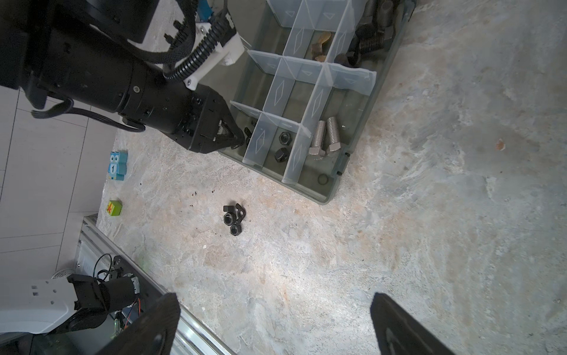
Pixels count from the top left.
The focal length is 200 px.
Q1. What distance separates the bench @ (429, 215) from the camera?
1) 152 millimetres
2) 98 millimetres
3) 236 millimetres
A1. 3

Q2. Does pixel (186, 246) or the containers @ (288, 86) sit farther from the camera?
1) the containers @ (288, 86)
2) pixel (186, 246)
A2. 2

Q3. From this vantage point, how far off is pixel (226, 236)?
1) 158 millimetres
2) 242 millimetres
3) 569 millimetres
4) 371 millimetres
A3. 4

Q4. the depth at pixel (96, 57)?
1) 171 millimetres
2) 261 millimetres
A4. 1

